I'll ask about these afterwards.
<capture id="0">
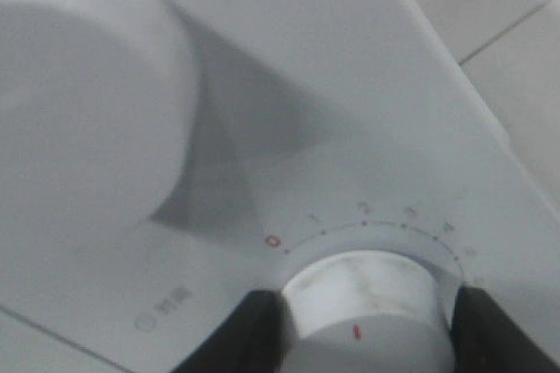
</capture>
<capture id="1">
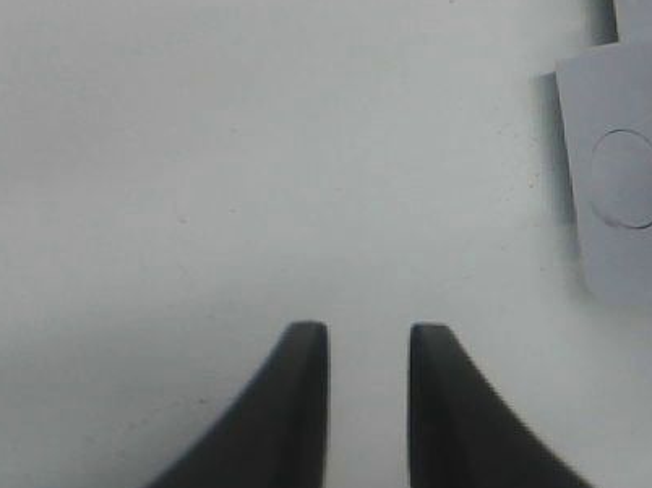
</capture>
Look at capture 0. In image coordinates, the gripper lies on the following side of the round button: right.
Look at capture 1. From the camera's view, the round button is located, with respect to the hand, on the right.
